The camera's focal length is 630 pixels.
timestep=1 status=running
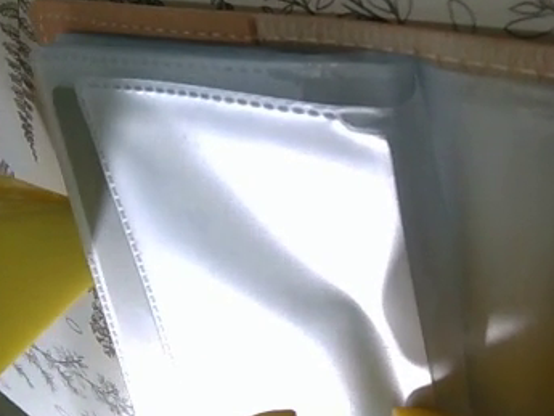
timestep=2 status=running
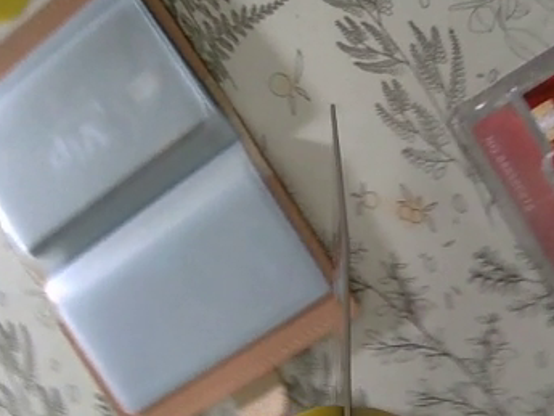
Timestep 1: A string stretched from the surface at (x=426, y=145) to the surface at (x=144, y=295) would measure 0.082 m.
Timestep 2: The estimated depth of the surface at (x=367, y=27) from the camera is 0.215 m.
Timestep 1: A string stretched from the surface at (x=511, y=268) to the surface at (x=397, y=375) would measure 0.029 m.
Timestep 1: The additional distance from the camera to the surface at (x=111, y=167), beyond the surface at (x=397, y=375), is 0.026 m.
